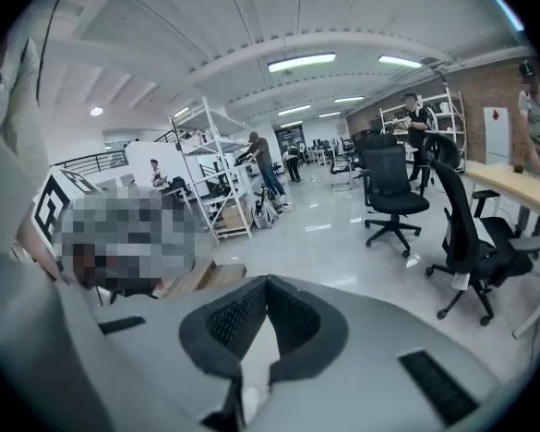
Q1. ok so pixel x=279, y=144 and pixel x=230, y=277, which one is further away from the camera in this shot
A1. pixel x=279, y=144

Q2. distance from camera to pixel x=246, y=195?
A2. 2.16 m

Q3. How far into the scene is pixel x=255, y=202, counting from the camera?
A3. 2.23 m

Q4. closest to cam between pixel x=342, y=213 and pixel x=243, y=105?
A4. pixel x=342, y=213

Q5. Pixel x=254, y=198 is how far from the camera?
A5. 2.34 m

